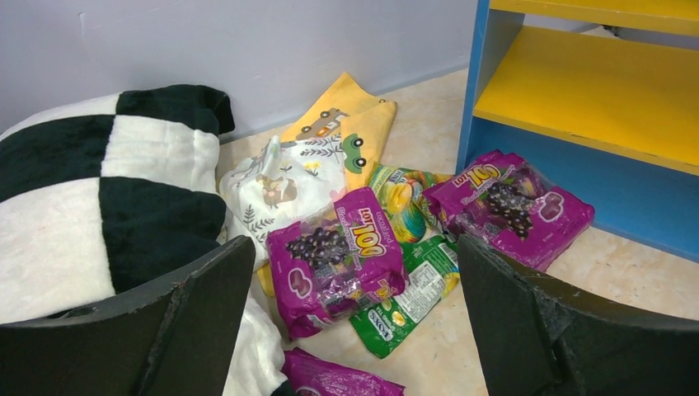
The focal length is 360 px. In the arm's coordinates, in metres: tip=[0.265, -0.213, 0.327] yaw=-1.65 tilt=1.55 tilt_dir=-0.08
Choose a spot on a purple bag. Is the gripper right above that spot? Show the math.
Purple bag: pixel (335, 255)
Going straight down, the gripper lands at: (391, 392)
Error right in the image: about -0.054 m
Error up in the image: about 0.132 m
Image right, in the arm's axes = (cos(yaw), sin(yaw)) = (cos(-1.65), sin(-1.65)) = (-0.079, -0.997)
Image up, in the arm's axes = (-sin(yaw), cos(yaw)) = (0.997, -0.079)
Move = error right * image right + error up * image up = -0.054 * (-0.079, -0.997) + 0.132 * (0.997, -0.079) = (0.136, 0.043) m
Goal = tip + move = (0.265, -0.213) + (0.136, 0.043) = (0.401, -0.170) m
Length of the move = sqrt(0.136^2 + 0.043^2) = 0.143 m
Lined up (within 0.02 m)? 0.143 >= 0.02, so no
